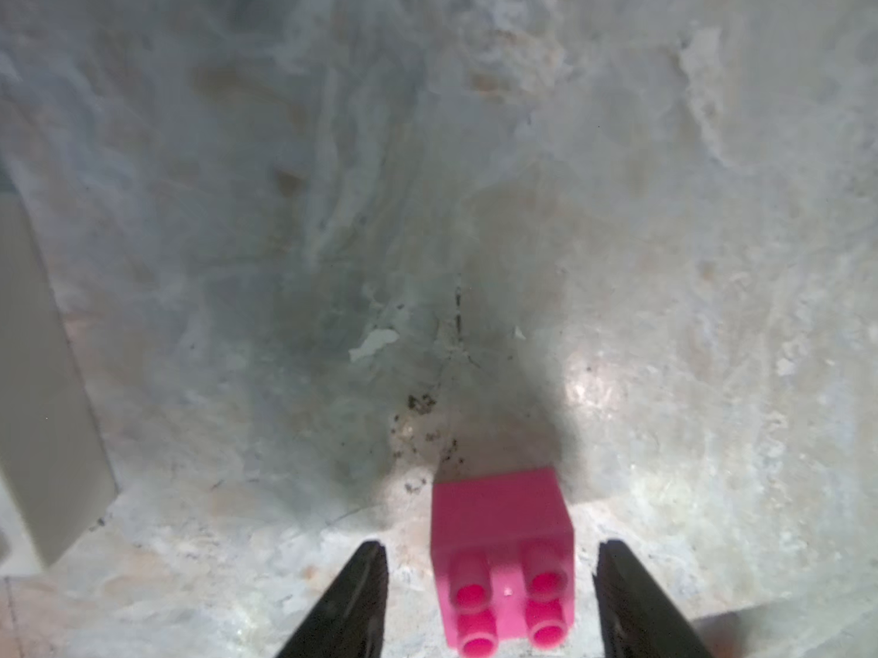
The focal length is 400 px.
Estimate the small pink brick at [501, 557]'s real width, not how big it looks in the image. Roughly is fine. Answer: About 3 centimetres
